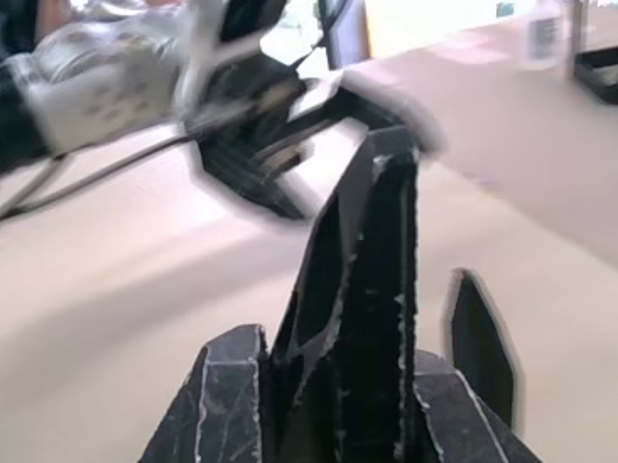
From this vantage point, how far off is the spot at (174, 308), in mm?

420 millimeters

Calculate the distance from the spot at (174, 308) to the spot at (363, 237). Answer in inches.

14.5 inches

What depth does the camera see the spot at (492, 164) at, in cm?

54.2 centimeters

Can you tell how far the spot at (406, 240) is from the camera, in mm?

67 millimeters

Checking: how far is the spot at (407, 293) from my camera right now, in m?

0.067 meters

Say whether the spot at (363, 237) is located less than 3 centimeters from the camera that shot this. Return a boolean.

false

